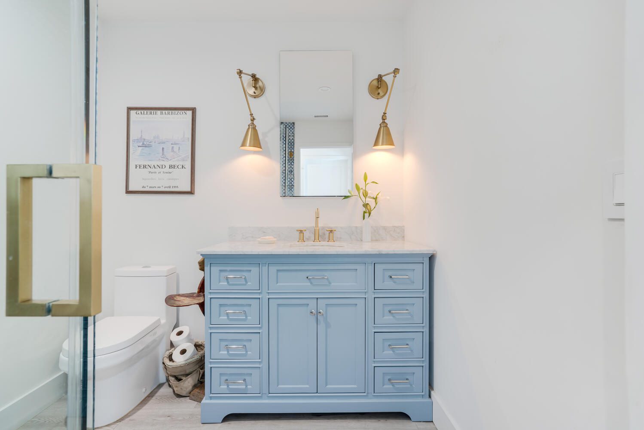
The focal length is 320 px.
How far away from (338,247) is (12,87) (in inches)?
63.3

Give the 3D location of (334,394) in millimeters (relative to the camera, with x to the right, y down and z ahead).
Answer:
(70, 1008, 1777)

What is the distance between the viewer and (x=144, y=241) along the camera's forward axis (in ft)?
7.82

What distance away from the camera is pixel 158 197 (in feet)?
7.83

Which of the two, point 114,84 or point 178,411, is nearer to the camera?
point 178,411

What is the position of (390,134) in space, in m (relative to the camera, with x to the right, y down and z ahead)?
(0.48, -0.57, 2.24)

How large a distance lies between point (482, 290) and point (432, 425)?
0.97m

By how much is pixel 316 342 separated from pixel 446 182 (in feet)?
3.66

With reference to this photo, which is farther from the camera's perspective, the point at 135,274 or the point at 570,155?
the point at 135,274

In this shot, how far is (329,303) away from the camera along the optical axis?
1.78m

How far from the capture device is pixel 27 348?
52cm

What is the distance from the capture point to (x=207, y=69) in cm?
239

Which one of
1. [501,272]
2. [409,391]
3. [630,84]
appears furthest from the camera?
[409,391]

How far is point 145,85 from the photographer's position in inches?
93.7

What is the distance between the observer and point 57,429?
55 cm

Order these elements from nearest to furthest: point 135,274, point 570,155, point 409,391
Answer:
point 570,155 → point 409,391 → point 135,274

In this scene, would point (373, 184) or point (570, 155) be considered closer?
point (570, 155)

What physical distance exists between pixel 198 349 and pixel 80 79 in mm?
2108

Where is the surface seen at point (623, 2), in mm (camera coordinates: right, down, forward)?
(652, -459, 686)

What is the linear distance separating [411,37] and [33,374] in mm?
2471

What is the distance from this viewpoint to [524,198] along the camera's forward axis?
1018mm

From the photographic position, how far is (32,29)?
1.64ft

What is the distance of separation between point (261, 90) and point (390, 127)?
1.01 metres
